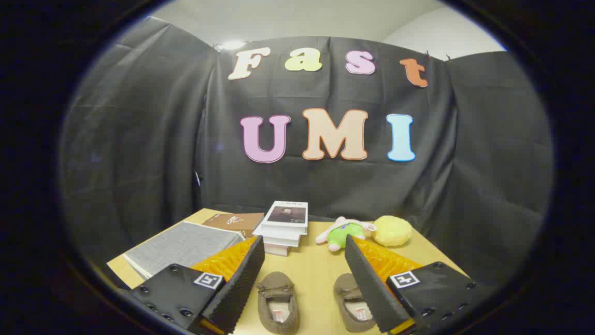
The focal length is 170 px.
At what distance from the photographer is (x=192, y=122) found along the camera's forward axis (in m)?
0.952

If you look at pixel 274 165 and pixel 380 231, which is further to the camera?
pixel 274 165

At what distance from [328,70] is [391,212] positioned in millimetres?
1052

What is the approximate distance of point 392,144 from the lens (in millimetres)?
846

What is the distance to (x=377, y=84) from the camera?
2.745ft

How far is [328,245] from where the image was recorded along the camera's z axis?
0.528m

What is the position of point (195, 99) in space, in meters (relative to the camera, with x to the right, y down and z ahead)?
(-0.720, -0.540, 0.936)

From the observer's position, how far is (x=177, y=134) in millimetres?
847

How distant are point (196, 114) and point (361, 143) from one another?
109.3cm

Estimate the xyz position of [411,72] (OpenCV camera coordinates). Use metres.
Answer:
(0.753, -0.754, 0.778)

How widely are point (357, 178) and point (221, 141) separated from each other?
34.79 inches

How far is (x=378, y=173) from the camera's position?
0.873 m

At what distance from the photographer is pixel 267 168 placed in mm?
1012

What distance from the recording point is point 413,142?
2.680ft

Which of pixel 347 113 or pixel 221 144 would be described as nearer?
pixel 347 113

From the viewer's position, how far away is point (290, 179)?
3.250ft

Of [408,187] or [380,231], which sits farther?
[408,187]

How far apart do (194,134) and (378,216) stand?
4.282 ft

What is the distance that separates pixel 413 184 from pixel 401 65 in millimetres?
924

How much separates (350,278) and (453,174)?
0.975 m

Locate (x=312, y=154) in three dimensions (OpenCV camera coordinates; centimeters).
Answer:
(8.5, -8.2, 94.4)
